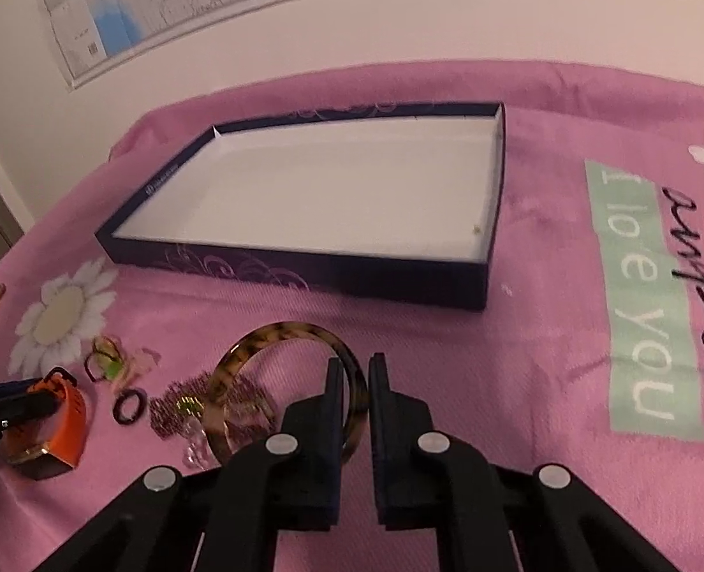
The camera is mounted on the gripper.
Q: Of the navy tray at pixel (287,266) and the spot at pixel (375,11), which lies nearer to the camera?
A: navy tray at pixel (287,266)
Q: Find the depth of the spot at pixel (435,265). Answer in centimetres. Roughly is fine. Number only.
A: 17
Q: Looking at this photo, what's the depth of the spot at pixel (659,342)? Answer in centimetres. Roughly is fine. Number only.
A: 14
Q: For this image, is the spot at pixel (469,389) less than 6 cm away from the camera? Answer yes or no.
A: No.
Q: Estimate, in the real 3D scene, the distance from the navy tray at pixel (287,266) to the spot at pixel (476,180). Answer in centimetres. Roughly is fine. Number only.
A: 14
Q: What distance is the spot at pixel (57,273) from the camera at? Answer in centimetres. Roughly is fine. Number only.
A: 31
